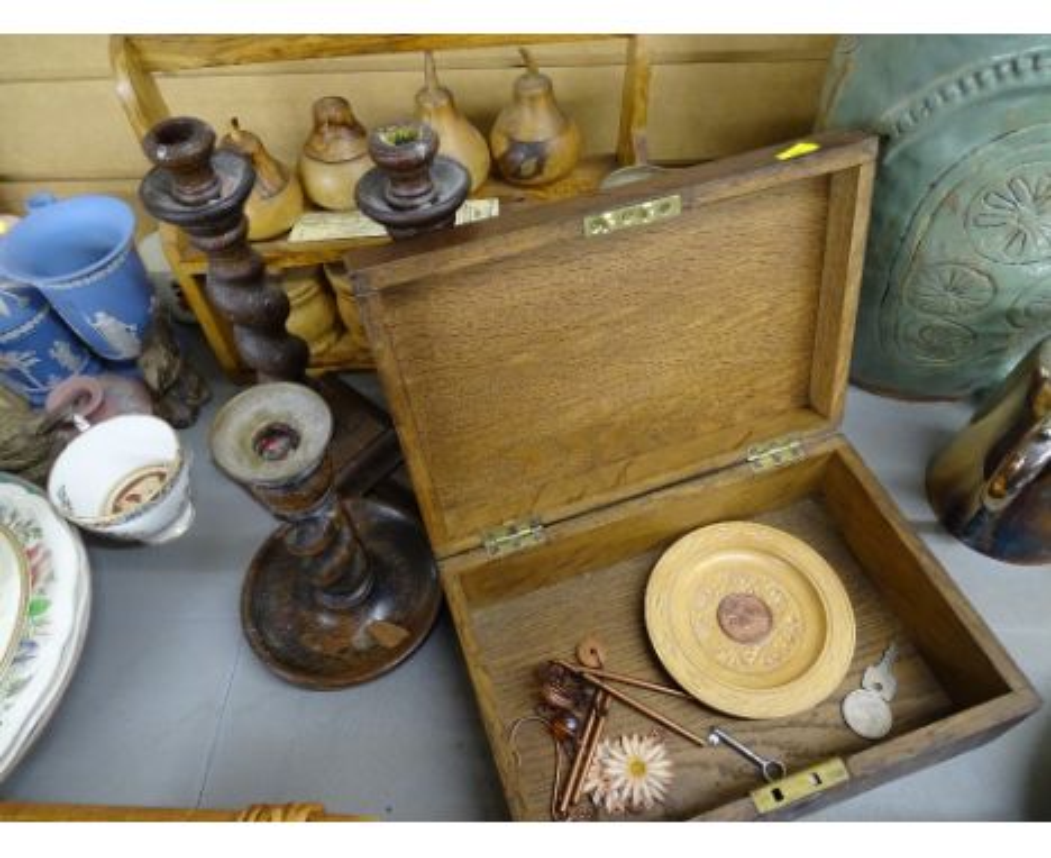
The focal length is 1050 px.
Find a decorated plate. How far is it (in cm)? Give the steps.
Pixel: (751, 621)
Endpoints: (656, 564), (843, 677)
Size in pixels = sqrt((843 - 656)^2 + (677 - 564)^2) = 218 px
Real size: about 12.1 cm
Depth = focal length * real size / size in pixels = 1050 * 12.1 / 218 = 58.3 cm
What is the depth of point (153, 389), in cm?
69.3
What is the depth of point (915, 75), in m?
0.512
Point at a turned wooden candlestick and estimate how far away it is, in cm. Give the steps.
Pixel: (248, 288)
Endpoints: (153, 126), (373, 486)
Size in pixels = sqrt((373 - 153)^2 + (486 - 126)^2) = 422 px
Real size: about 22.0 cm
Depth = focal length * real size / size in pixels = 1050 * 22.0 / 422 = 54.7 cm
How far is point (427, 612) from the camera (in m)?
0.603
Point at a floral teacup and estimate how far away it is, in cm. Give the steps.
Pixel: (124, 479)
Endpoints: (55, 463), (189, 497)
Size in pixels = sqrt((189 - 55)^2 + (497 - 463)^2) = 138 px
Real size: about 8.5 cm
Depth = focal length * real size / size in pixels = 1050 * 8.5 / 138 = 64.7 cm
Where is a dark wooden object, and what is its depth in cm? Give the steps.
Pixel: (665, 445)
Endpoints: (504, 216), (888, 776)
Size in pixels = sqrt((888 - 504)^2 + (776 - 216)^2) = 679 px
Real size: about 35.5 cm
Depth = focal length * real size / size in pixels = 1050 * 35.5 / 679 = 54.9 cm
